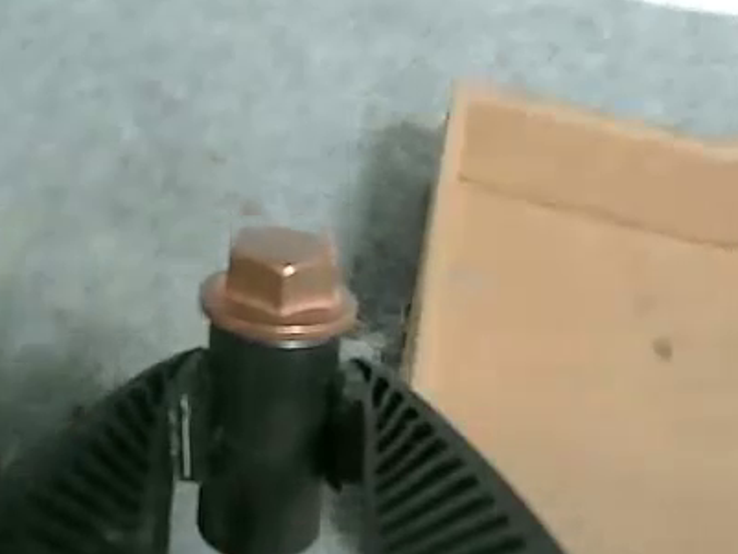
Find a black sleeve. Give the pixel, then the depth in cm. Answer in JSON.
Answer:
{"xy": [262, 437], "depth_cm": 11.8}

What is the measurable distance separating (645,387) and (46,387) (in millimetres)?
184

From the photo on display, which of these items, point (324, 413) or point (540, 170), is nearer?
point (324, 413)

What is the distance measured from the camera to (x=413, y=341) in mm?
244

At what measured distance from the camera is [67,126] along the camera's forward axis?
1.017 ft

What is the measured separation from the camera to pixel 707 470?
0.845ft

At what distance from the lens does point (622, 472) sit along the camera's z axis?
252mm

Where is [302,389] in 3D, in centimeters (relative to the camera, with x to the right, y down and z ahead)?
(-0.9, 1.6, 11.7)

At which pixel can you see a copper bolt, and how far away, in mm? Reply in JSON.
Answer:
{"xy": [276, 284], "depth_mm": 113}

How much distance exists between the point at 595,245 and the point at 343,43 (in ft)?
0.50

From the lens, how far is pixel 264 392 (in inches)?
4.57

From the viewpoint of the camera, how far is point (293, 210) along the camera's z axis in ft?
0.99

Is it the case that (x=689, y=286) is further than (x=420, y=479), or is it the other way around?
(x=689, y=286)

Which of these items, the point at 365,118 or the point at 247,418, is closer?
the point at 247,418

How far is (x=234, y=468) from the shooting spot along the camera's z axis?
121mm

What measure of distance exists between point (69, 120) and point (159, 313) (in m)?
0.10

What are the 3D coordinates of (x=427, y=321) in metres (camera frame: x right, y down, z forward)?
(0.016, 0.012, 0.223)

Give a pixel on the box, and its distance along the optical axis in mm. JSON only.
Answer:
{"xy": [622, 380], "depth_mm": 274}

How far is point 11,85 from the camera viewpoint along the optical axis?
0.32 metres

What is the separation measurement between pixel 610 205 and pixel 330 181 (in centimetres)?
10.3
